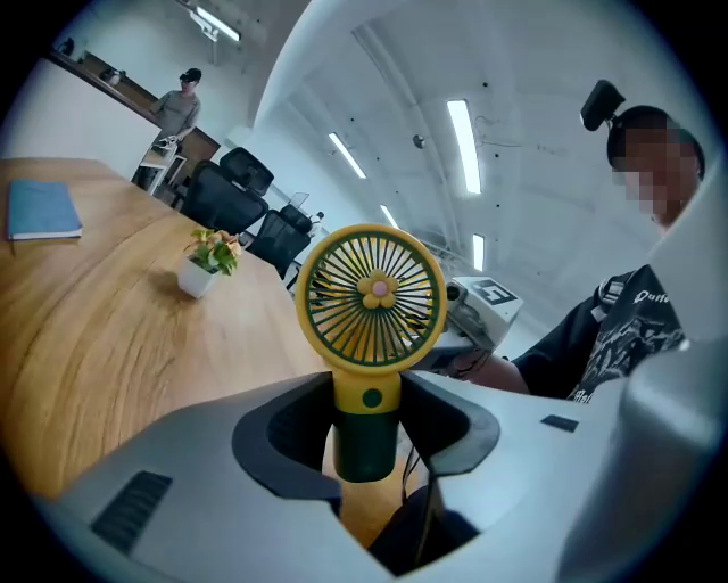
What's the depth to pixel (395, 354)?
0.3 ft
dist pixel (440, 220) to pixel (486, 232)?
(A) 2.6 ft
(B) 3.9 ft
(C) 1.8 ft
(B) 3.9 ft
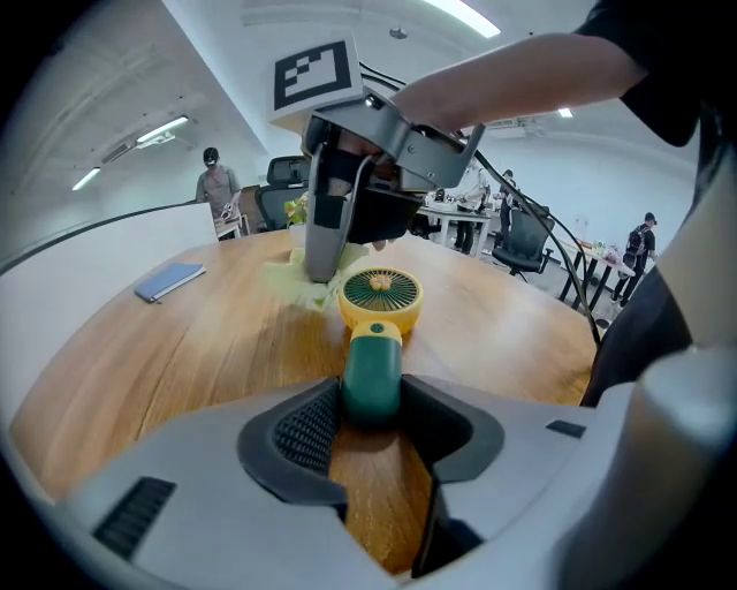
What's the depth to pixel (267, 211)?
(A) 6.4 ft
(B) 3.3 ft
(B) 3.3 ft
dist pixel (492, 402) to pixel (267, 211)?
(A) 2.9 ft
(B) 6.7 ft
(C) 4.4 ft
(C) 4.4 ft
